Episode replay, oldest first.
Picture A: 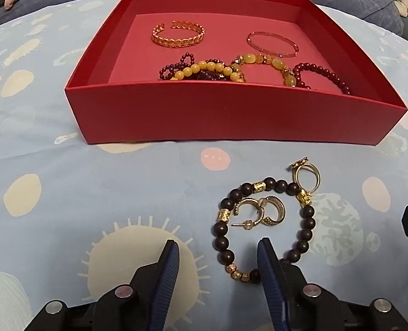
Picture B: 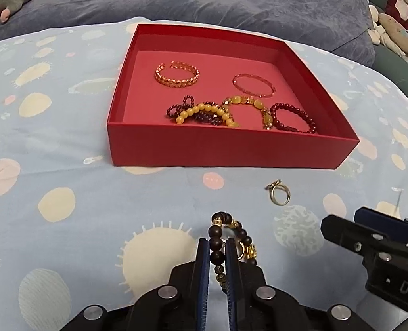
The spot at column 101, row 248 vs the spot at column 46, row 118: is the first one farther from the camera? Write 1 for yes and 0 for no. 0
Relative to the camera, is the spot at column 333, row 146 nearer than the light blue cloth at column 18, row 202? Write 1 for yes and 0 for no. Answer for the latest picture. 0
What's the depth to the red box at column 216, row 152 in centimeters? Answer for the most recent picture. It's 21.0 cm away.
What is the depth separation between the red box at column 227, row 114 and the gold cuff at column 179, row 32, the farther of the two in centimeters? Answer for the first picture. I'd say 10.9 cm.
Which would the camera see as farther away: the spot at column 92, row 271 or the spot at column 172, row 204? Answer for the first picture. It's the spot at column 172, row 204.
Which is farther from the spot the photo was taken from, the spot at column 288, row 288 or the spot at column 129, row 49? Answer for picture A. I think the spot at column 129, row 49.
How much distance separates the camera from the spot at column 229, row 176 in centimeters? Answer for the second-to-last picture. The spot at column 229, row 176 sits about 15.3 cm away.
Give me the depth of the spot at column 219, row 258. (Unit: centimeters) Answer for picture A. It's 12.4 cm away.
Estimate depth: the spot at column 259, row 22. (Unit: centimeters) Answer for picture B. 86.2 cm from the camera.
